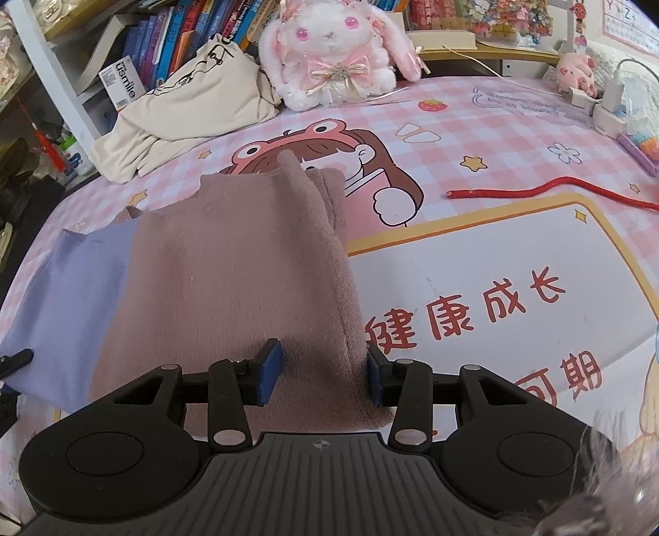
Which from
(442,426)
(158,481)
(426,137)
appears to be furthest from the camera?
(426,137)

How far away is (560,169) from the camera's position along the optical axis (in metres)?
0.220

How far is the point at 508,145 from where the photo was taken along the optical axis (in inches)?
10.01

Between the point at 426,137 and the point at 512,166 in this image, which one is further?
the point at 426,137

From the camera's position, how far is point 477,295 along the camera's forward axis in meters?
0.173

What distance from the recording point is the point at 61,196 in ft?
1.703

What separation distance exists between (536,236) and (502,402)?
171 mm

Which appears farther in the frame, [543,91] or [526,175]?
[543,91]

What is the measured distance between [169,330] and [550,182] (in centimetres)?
32.1

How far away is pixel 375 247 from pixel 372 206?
1.70 inches

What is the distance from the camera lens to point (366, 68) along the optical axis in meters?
0.330

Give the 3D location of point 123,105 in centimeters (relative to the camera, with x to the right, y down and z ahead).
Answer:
(-34.6, -30.1, 40.4)

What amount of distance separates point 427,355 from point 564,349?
0.089m

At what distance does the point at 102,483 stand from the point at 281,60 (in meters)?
0.440

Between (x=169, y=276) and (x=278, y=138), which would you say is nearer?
(x=169, y=276)

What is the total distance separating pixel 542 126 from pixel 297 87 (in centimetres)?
32.2

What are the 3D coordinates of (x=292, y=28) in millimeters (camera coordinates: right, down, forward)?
(-33, -308, 293)

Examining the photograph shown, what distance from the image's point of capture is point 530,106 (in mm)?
299

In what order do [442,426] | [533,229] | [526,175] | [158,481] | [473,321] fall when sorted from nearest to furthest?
[158,481] < [442,426] < [473,321] < [533,229] < [526,175]

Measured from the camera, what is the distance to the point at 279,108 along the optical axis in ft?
1.345

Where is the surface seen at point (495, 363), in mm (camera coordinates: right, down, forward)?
(98, 49, 146)

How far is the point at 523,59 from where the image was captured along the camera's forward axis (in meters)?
0.359

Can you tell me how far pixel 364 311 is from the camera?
0.186m
